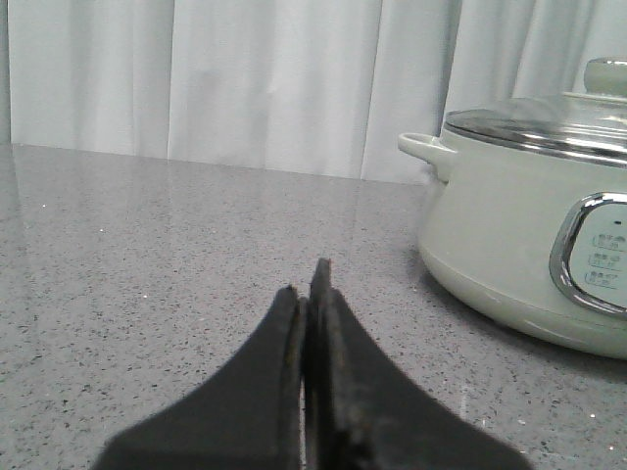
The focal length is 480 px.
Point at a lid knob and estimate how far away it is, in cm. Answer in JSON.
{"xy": [605, 72], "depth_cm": 35.3}
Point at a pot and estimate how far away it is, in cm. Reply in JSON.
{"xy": [523, 230], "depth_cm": 30.5}
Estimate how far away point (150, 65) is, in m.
0.736
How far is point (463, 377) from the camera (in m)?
0.289
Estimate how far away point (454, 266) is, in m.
0.349
